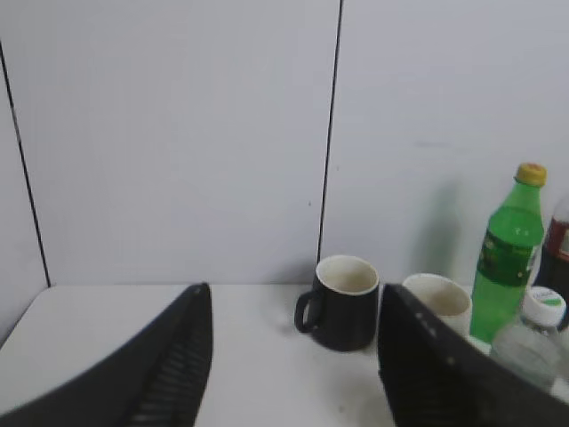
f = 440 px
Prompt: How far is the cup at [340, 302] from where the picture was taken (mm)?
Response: That's 535 mm.

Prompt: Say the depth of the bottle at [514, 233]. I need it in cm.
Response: I'd estimate 52.8 cm.

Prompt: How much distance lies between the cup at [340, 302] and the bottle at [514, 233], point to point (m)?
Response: Approximately 0.223 m.

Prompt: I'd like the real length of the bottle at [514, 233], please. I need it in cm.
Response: Somewhere around 23.9 cm.

